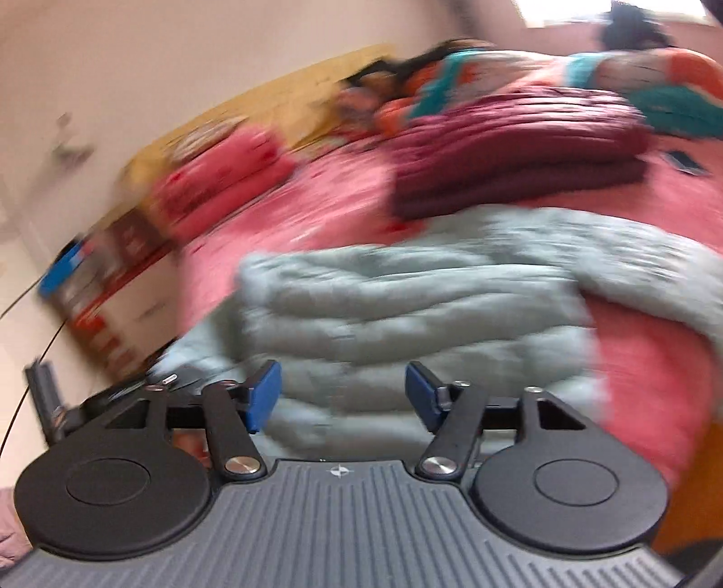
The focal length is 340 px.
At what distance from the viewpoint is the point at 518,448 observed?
0.062 metres

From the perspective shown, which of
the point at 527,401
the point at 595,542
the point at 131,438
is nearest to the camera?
the point at 595,542

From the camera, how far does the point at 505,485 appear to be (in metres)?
0.052

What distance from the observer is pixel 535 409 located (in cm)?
7.9

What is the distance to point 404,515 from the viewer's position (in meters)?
0.048

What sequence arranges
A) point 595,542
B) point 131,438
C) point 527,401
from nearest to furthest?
point 595,542
point 131,438
point 527,401

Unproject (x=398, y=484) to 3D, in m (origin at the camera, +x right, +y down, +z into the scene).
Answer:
(0.006, 0.033, 0.056)

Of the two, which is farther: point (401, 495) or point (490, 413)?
point (490, 413)

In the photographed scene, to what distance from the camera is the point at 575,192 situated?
0.362 meters

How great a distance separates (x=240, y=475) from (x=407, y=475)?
3.3cm

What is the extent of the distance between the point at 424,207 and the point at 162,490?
1.546 feet

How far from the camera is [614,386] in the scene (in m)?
0.211

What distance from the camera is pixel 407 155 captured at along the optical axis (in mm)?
472

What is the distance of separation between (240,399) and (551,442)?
0.088 m

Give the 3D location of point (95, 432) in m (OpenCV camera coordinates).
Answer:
(-0.066, 0.030, 0.057)

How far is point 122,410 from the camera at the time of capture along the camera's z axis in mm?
73

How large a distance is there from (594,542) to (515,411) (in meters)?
0.053

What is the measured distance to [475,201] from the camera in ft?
1.395

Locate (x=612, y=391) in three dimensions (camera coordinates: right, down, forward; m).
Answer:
(0.205, 0.068, 0.209)

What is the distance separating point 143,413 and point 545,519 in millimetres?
103

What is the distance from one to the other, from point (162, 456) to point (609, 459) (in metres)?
0.097

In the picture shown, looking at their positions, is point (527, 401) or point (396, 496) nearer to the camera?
point (396, 496)
